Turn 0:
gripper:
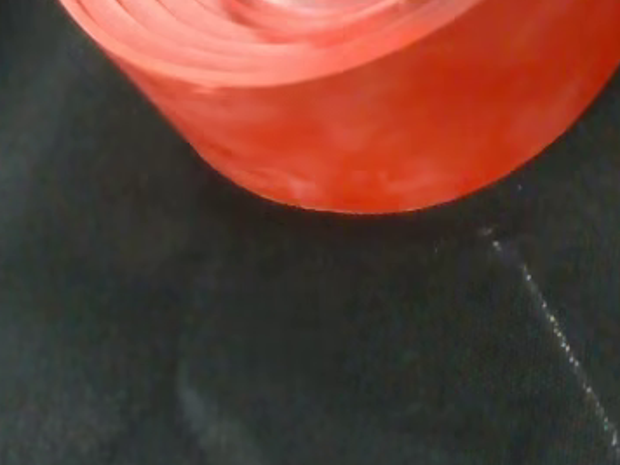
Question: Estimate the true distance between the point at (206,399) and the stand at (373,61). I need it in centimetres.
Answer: Around 7.0 centimetres, point to point.

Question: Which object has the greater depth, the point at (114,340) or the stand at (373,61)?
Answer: The point at (114,340) is the farther one.

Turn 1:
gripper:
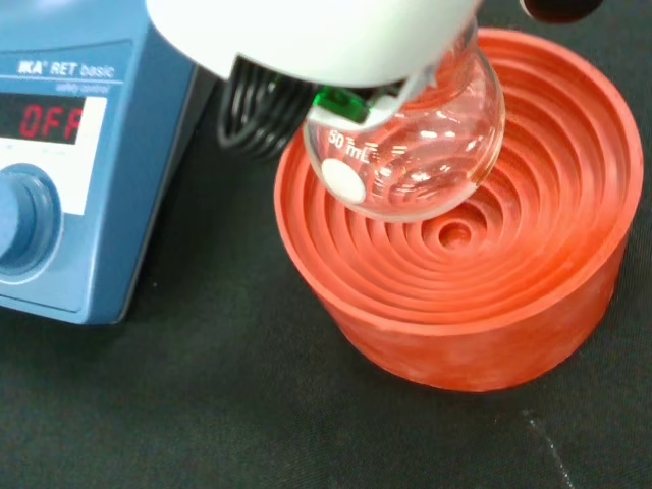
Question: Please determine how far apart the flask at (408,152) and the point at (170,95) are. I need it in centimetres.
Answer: 10.9 centimetres or so.

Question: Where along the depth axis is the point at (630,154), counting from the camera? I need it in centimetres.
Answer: 15.0 centimetres from the camera.

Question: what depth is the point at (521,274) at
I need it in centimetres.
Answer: The point at (521,274) sits about 15.5 centimetres away.

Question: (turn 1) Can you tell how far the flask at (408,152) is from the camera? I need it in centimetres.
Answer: It's roughly 14.4 centimetres from the lens.

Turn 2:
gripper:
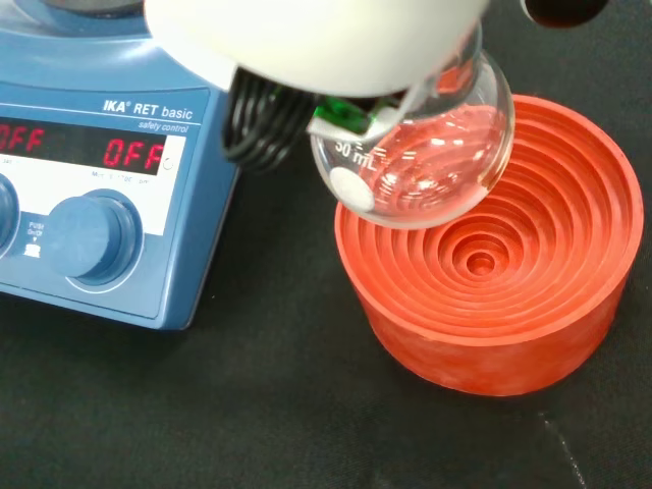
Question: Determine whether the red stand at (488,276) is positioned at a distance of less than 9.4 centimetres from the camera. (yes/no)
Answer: no

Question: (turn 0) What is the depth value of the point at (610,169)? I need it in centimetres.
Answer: I'd estimate 17.5 centimetres.

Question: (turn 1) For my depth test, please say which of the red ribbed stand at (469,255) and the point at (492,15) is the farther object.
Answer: The point at (492,15) is further.

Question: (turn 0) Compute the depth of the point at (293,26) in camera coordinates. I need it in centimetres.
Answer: The camera is 16.1 centimetres from the point at (293,26).

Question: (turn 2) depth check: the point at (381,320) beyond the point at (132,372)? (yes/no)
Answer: no

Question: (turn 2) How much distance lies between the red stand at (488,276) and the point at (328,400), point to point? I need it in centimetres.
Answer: That's roughly 7.3 centimetres.

